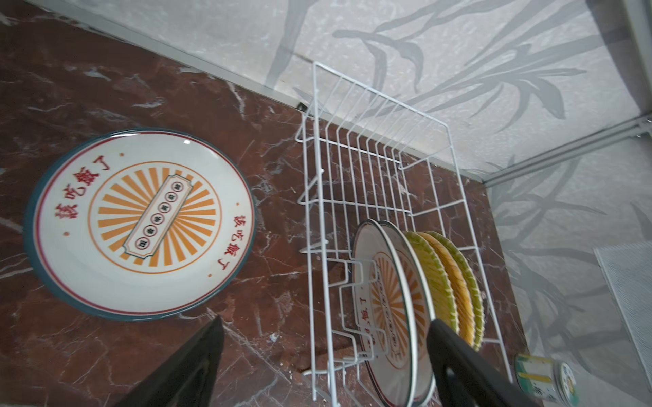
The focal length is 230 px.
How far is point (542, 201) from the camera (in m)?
0.716
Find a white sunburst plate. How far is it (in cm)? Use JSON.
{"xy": [141, 222], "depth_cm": 25.4}
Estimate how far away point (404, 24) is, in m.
0.352
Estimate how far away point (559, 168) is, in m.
0.693
